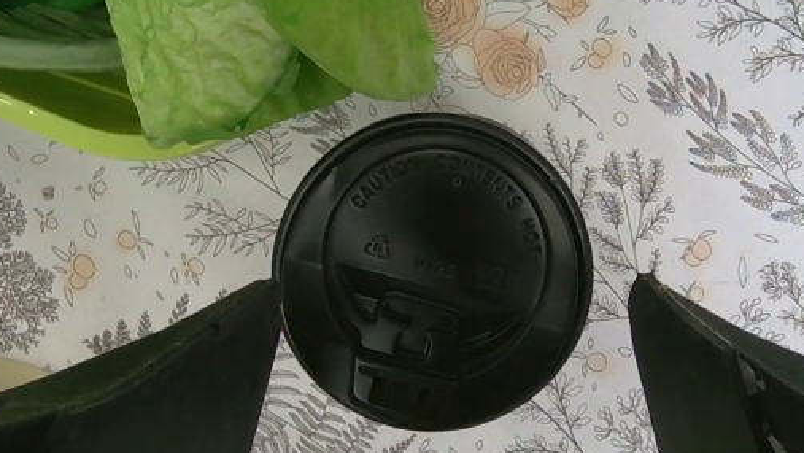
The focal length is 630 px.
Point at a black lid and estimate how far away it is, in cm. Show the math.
Location: (436, 269)
Edge pixels: (403, 116), (465, 427)
Size in the image = √((465 − 403)² + (427 − 116)²) = 317 px
True size ≈ 8.6 cm
Distance from the camera = focal length × true size / size in the image = 630 × 8.6 / 317 = 17.1 cm
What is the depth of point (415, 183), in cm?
16.4
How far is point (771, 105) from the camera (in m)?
0.276
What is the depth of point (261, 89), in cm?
14.6
